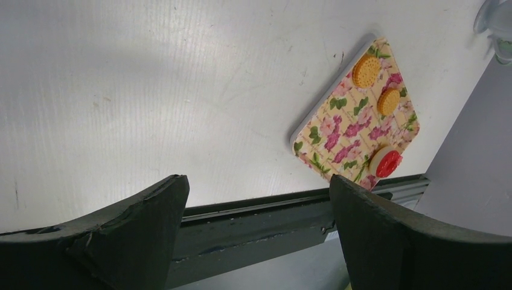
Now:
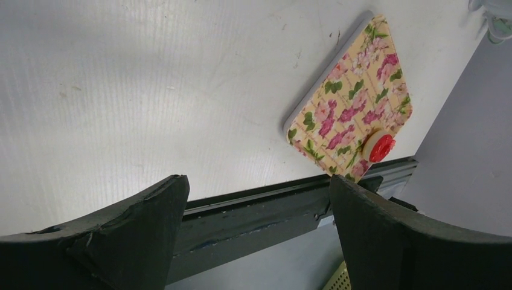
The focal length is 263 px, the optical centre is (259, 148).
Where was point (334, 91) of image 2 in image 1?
[339, 107]
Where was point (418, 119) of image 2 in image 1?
[427, 137]
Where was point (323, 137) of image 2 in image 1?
[329, 151]
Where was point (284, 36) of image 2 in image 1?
[290, 56]
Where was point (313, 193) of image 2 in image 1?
[320, 206]
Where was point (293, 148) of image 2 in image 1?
[299, 160]
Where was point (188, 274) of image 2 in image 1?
[195, 278]
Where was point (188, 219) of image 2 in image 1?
[198, 224]
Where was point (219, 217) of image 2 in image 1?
[227, 224]
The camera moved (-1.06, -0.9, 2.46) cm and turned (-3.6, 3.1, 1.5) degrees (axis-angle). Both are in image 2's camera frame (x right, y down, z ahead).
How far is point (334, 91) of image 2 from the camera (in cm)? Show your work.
In image 1: (339, 107)
Lens distortion: small
Without the rotation = (339, 107) rotated by (3.6, -3.1, -1.5) degrees = (323, 89)
Parallax in x = 323 - 334 = -11 px
Pixels from centre = 323 - 259 = 64 px
Depth = (focal length * move right - pixels from centre * move ahead) / parallax = (263 * (-1.06) - 64 * 2.46) / (-11) = (-278.78 - 157.44) / (-11) = -436.22 / (-11) = 39.7 cm
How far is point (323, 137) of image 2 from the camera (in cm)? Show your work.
In image 1: (329, 151)
Lens distortion: small
Without the rotation = (329, 151) rotated by (3.6, -3.1, -1.5) degrees = (314, 133)
Parallax in x = 314 - 323 = -9 px, too small to triangulate
Estimated depth: about 43.1 cm
